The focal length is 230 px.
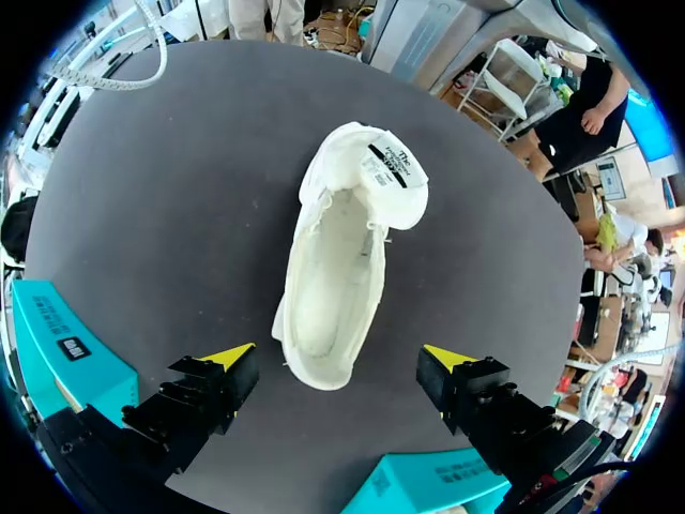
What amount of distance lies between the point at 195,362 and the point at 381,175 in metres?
0.147

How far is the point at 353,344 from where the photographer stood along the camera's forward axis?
0.190 meters

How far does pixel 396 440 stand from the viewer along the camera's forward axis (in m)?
0.270

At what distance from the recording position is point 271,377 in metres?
0.250

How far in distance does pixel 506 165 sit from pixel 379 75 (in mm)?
318

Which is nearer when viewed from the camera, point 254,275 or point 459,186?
point 254,275

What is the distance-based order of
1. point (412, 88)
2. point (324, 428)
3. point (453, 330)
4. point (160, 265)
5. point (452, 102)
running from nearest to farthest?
point (160, 265) < point (324, 428) < point (453, 330) < point (412, 88) < point (452, 102)

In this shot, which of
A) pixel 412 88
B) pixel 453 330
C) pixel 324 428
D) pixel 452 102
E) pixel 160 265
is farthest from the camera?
pixel 452 102

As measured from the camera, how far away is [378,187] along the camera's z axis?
155 millimetres

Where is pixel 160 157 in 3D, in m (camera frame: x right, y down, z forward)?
(-0.277, -0.160, 0.237)

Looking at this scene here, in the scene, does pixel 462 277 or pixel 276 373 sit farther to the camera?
pixel 462 277

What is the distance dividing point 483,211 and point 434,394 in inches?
13.69

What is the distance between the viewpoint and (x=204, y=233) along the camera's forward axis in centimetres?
24.8

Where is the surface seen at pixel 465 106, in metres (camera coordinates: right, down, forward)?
(0.951, -1.187, 1.231)

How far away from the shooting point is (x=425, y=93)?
1.077ft

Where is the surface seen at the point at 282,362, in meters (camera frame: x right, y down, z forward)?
(-0.072, 0.124, 0.254)

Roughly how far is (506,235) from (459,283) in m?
0.155

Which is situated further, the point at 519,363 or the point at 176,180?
the point at 519,363

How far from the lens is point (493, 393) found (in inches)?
2.15

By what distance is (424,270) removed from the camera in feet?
0.969

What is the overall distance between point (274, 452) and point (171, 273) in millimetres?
294

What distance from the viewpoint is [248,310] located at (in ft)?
0.827

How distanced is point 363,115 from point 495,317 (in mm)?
398
